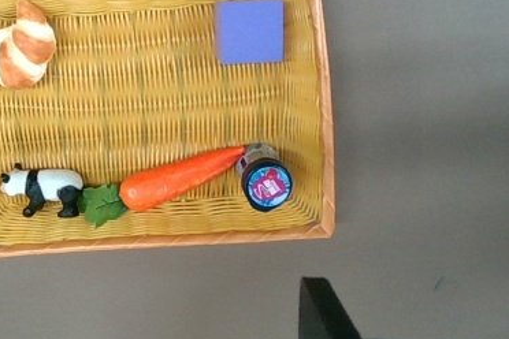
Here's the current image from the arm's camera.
Which should you avoid if you want the larger object, the block near (249, 26) or the basket near (134, 96)?
A. the basket
B. the block
B
If the image were mirrored left-to-right, which side would the block near (249, 26) be on relative to the croissant near (10, 58), right or left?
A. right
B. left
B
Scanning the photo from the right edge inward, does the block near (249, 26) show up later than the croissant near (10, 58)?
A. no
B. yes
A
Which of the block near (249, 26) or the basket near (134, 96) would be the wrong answer to 'which is smaller in real life?'
A. the basket
B. the block
A
Pulling the basket near (134, 96) toward the side edge of the photo it's farthest from: right or left?
A. left
B. right
B
